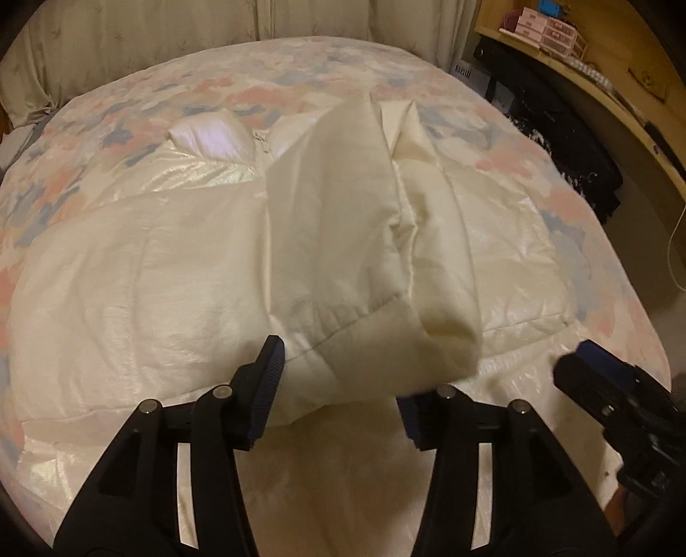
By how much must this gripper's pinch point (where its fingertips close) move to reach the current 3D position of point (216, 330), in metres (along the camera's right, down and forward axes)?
(-0.081, 0.004, 0.026)

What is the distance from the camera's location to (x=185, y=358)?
0.14m

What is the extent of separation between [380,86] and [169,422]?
669mm

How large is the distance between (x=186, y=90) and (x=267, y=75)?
0.19 meters

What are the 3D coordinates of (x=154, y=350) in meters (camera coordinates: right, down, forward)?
(-0.128, 0.054, 0.143)

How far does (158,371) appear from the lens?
0.14 m

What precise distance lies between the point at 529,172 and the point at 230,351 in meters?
0.63

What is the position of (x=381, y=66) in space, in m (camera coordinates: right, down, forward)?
(0.125, -0.614, 0.600)

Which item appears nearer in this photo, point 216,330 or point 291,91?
point 216,330

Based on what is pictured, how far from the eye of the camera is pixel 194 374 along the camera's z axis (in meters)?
0.14

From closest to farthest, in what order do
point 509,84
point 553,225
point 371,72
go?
point 553,225 < point 371,72 < point 509,84

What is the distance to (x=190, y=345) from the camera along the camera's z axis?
14.9cm

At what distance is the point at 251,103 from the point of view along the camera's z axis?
36.6 centimetres

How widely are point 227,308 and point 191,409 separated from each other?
10.1 cm

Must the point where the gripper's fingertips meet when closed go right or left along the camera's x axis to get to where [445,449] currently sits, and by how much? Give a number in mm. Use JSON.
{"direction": "right", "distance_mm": 28}

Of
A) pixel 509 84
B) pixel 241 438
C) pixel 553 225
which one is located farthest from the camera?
pixel 509 84

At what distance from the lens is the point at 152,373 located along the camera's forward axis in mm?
135

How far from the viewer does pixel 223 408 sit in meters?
0.07

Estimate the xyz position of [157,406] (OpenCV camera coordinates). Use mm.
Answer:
(-61, 45, 64)

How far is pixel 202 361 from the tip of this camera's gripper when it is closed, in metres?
0.09

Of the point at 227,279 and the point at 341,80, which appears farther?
the point at 341,80

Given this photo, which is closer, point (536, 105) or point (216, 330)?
point (216, 330)

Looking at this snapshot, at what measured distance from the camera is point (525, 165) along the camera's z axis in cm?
45.1

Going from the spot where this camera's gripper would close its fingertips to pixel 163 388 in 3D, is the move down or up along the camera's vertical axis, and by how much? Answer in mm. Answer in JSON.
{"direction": "down", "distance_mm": 41}

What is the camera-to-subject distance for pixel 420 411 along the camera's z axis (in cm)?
7.5

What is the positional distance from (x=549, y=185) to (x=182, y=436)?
693 mm

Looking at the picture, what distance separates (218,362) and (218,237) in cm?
10.3
